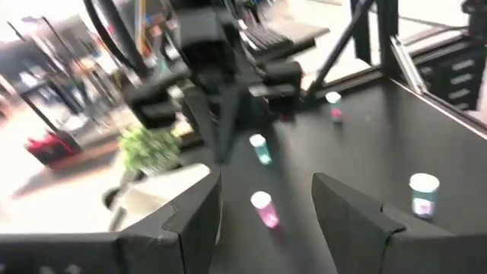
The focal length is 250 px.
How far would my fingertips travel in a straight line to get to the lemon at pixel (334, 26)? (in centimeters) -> not in frame
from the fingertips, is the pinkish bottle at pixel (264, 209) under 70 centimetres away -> yes
